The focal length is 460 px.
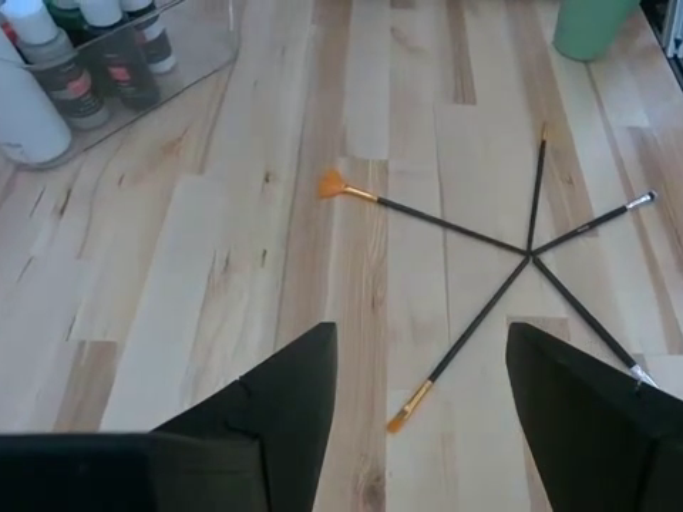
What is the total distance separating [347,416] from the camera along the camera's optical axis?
0.294 meters

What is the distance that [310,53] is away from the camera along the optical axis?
486 mm

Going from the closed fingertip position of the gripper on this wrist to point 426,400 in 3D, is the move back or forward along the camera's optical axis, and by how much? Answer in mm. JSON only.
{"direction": "forward", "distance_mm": 190}

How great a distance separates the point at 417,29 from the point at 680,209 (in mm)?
332

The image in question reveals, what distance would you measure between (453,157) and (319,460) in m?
0.362

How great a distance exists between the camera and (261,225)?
0.373 metres

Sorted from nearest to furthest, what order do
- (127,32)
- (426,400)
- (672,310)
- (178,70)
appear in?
(426,400), (672,310), (127,32), (178,70)

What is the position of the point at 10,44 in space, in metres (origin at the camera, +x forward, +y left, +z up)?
(0.344, 0.228, 0.146)

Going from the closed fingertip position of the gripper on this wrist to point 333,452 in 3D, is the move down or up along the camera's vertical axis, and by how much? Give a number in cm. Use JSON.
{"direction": "down", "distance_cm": 10.1}

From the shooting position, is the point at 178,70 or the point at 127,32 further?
the point at 178,70

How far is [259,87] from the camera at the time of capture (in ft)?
1.505

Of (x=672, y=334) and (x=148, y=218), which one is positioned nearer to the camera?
(x=672, y=334)

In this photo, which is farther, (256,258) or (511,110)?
(511,110)

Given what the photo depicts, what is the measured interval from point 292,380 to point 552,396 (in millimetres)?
47

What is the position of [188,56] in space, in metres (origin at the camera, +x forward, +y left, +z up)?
(0.435, 0.138, 0.182)

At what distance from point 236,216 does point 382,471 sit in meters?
0.219

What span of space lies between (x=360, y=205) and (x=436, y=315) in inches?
4.44

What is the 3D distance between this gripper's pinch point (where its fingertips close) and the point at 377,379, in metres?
0.208

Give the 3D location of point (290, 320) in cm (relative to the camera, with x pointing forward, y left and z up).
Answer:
(32.9, 3.5, -4.6)

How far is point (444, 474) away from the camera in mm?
274

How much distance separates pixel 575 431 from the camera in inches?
2.84

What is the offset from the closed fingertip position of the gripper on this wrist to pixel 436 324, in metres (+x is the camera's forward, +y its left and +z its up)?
(0.217, -0.046, -0.029)

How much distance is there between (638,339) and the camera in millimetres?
315

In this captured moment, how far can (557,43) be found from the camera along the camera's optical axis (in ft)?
1.620

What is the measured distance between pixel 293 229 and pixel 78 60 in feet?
0.685

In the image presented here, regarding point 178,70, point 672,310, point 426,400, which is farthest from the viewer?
point 178,70

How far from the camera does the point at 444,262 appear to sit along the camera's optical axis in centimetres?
35.2
